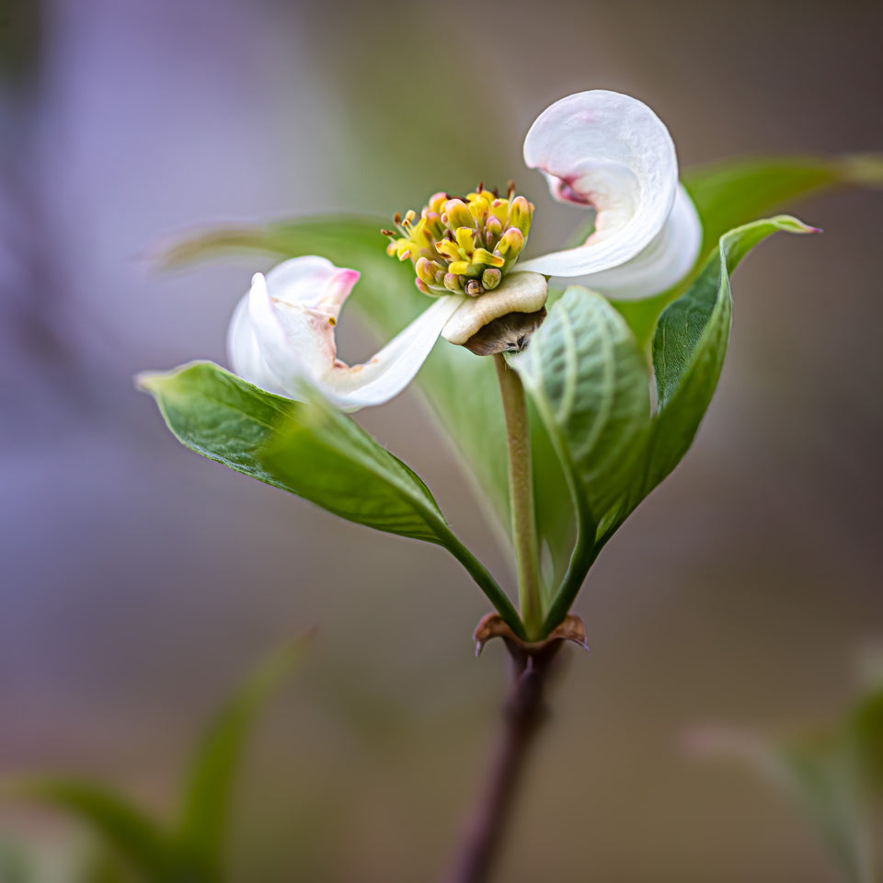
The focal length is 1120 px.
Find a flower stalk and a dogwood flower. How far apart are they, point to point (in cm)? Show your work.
Flower stalk: pixel (521, 497), depth ≈ 9.2 cm
Dogwood flower: pixel (486, 257), depth ≈ 9.4 cm
Difference in the image plane ≈ 2.0 cm
Depth difference = 9.4 − 9.2 = 0.2 cm
Distance = √(difference in the image plane² + depth difference²) = √(2.0² + 0.2²) = 2.0 cm
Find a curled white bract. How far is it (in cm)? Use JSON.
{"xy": [308, 344], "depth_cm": 9.1}
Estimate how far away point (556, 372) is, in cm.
8.0
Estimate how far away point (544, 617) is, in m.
0.093
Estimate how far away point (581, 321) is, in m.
0.083
